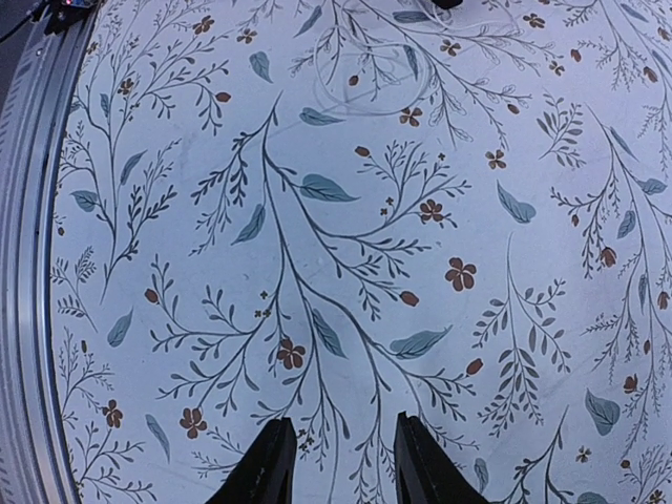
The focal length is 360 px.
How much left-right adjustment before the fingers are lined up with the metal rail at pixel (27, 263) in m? left 0.247 metres
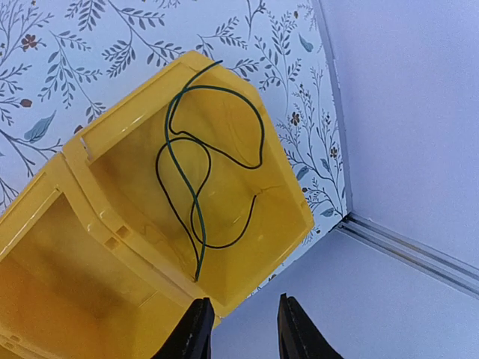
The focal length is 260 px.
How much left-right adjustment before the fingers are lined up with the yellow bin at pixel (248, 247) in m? right 0.006 metres
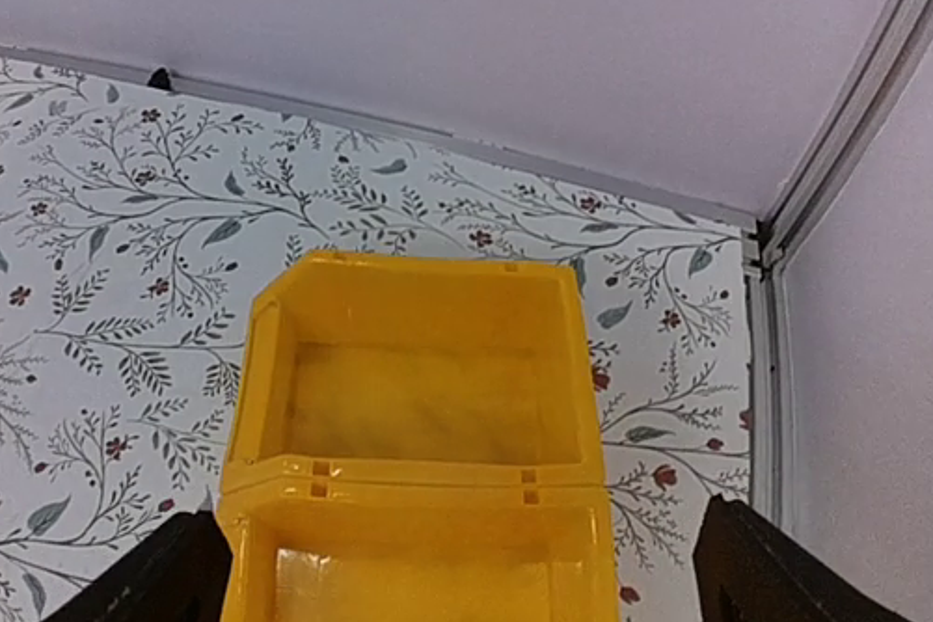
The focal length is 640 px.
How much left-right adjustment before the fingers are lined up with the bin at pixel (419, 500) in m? left 0.013 metres
